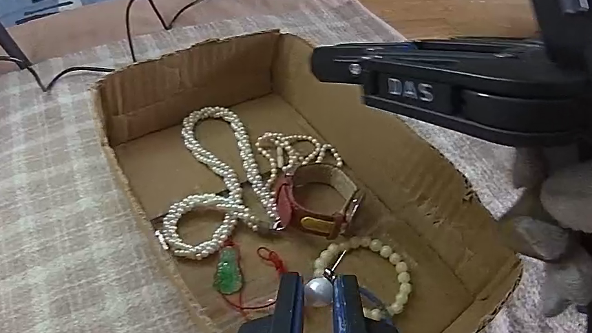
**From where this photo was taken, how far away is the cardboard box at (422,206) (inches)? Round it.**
Looking through the camera, the cardboard box at (422,206) is about 11 inches away.

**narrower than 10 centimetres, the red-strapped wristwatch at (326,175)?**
Yes.

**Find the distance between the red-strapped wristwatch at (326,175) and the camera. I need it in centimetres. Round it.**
The distance between the lens and the red-strapped wristwatch at (326,175) is 31 centimetres.

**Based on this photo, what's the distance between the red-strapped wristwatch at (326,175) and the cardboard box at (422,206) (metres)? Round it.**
The cardboard box at (422,206) lies at a distance from the red-strapped wristwatch at (326,175) of about 0.07 metres.

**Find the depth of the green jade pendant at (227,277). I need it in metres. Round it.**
The green jade pendant at (227,277) lies at roughly 0.24 metres from the camera.

